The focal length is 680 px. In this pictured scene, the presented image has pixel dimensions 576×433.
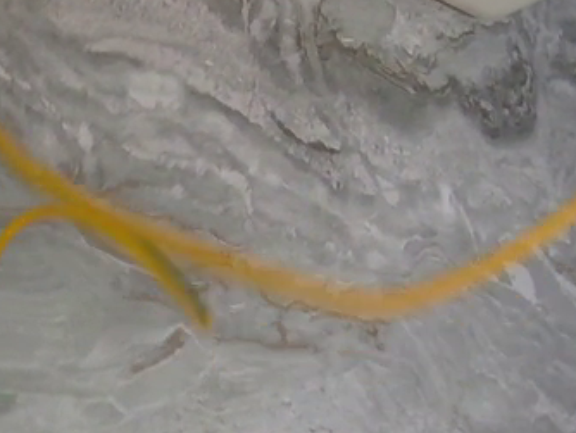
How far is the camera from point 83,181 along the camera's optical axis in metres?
0.21

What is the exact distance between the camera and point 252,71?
0.28 m

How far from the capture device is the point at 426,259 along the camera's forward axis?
32.0cm

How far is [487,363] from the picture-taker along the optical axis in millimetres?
328

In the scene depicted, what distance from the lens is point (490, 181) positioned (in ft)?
1.26

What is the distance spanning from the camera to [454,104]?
384 mm

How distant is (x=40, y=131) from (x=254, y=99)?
96mm

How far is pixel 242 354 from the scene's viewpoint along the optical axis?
228 millimetres

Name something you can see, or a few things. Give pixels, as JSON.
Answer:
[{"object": "yellow cable", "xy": [378, 301]}]

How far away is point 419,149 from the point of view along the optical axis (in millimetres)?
344

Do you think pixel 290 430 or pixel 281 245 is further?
pixel 281 245

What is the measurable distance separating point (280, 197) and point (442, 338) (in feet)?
0.35

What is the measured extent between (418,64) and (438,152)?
50 mm

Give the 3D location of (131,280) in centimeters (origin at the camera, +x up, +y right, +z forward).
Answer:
(-2.0, -4.9, 20.7)

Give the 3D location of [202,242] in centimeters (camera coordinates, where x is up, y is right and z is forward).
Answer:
(-0.9, -2.9, 23.1)

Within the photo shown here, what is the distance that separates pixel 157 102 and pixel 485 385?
0.20 meters

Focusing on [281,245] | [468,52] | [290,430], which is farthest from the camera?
[468,52]

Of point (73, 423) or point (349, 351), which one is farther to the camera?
point (349, 351)
